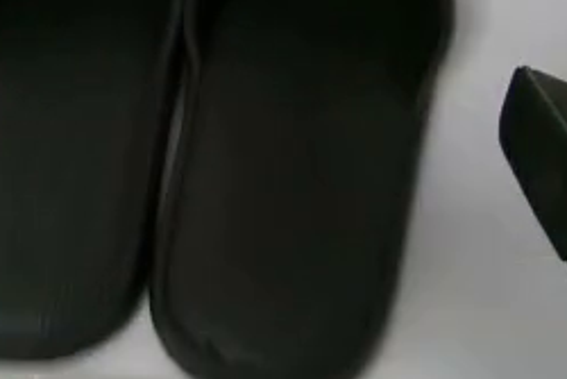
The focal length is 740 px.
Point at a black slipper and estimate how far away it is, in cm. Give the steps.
Location: (316, 12)
Opposite edges: (190, 79), (420, 129)
Size in pixels = √((420 - 190)² + (129 - 79)²) = 235 px
Real size ≈ 8.9 cm
Depth = focal length · real size / size in pixels = 740 · 8.9 / 235 = 28.0 cm
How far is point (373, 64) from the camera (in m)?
0.280
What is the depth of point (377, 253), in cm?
26.2
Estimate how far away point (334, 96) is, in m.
0.278
